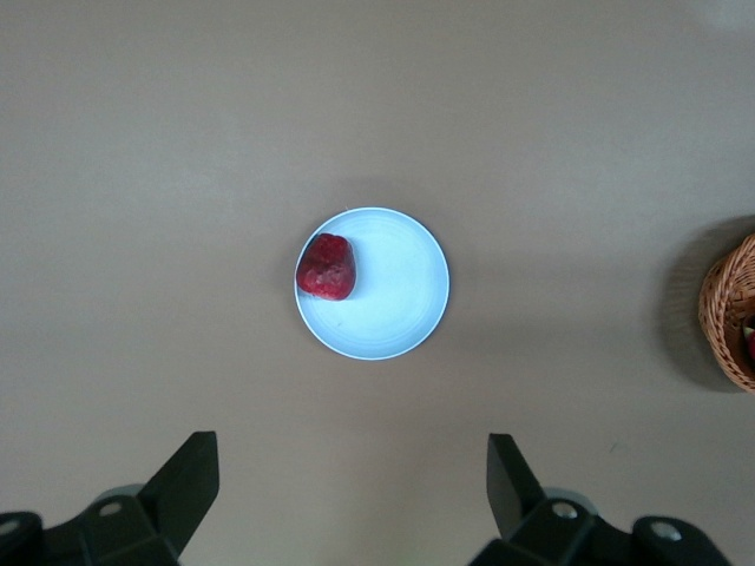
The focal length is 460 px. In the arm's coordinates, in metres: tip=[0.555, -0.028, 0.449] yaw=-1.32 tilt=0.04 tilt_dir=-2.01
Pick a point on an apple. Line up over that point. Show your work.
Apple: at (326, 271)
Going straight down, the gripper lands at: (363, 297)
Offset right in the image ≈ -0.041 m
Offset up in the image ≈ 0.041 m
Image right, in the arm's axes = (cos(yaw), sin(yaw)) = (cos(-1.32), sin(-1.32)) = (0.248, -0.969)
Image up, in the arm's axes = (-sin(yaw), cos(yaw)) = (0.969, 0.248)
Move = offset right * image right + offset up * image up = -0.041 * (0.248, -0.969) + 0.041 * (0.969, 0.248) = (0.030, 0.050) m
Target = tip + move = (0.555, -0.028) + (0.030, 0.050) = (0.585, 0.022) m
Distance to move = sqrt(0.030^2 + 0.050^2) = 0.058 m
Lined up before moving (within 0.02 m)? 0.058 >= 0.02, so no
